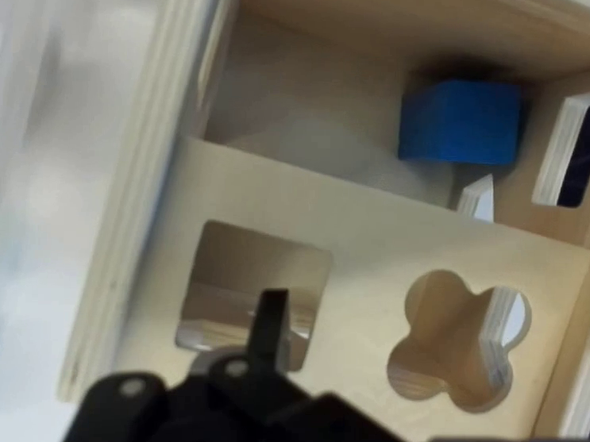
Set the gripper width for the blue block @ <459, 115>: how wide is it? 3 cm
